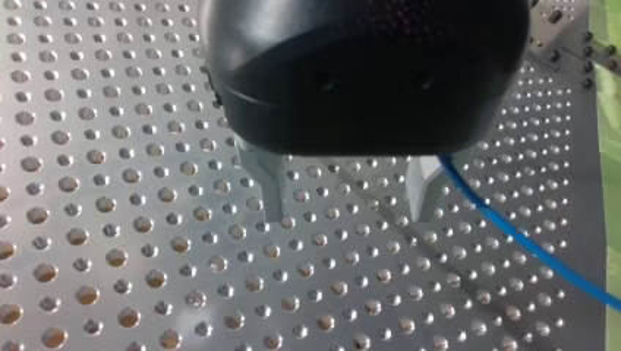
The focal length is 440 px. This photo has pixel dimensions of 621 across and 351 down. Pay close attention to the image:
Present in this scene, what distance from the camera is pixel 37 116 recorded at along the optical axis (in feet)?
0.747

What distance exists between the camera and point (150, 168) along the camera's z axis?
23.2 cm

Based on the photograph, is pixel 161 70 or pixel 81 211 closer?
pixel 81 211

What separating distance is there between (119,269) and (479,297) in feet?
0.631

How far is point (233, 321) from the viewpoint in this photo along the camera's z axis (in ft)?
0.679

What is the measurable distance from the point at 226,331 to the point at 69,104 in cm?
14.6

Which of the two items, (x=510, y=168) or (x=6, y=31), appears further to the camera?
(x=510, y=168)

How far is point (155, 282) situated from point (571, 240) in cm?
26.9

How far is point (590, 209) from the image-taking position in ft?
1.083

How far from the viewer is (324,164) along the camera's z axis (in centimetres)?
27.2

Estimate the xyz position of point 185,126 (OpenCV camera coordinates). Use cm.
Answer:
(-7.4, -3.6, 25.3)

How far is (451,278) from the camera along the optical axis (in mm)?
257

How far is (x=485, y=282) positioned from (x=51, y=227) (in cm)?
23.1

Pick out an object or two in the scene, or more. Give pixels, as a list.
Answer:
- cable [527, 244]

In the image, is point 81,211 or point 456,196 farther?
point 456,196

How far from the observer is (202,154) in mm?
247

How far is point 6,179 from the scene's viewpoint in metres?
0.206

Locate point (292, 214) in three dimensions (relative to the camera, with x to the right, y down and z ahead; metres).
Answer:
(-0.013, 0.014, 0.246)
